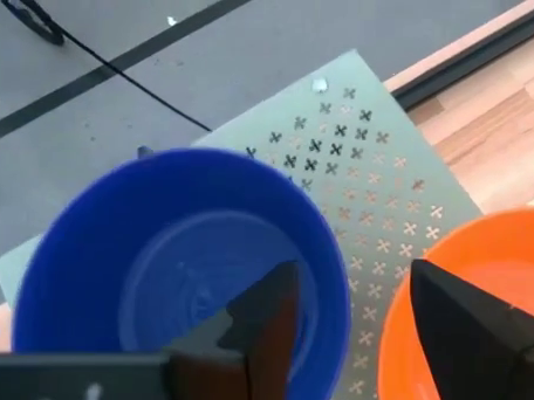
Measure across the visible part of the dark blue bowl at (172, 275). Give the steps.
True span ≈ 12.5 cm
Opposite edges: (46, 232), (349, 309)
Apparent span = √((349 − 46)² + (309 − 232)²) = 313 px
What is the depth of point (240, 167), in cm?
15.6
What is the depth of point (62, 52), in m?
1.520
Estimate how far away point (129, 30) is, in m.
1.525
